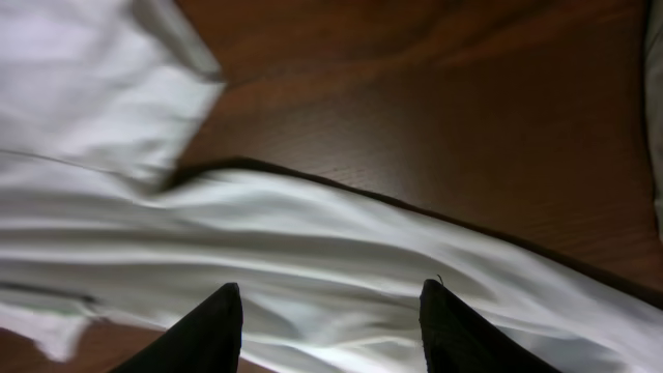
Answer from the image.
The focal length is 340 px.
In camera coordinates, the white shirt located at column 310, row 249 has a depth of 24 cm.
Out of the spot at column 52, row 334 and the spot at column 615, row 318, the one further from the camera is the spot at column 52, row 334.
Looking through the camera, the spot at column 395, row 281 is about 24 cm away.
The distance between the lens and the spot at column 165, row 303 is 28 cm.
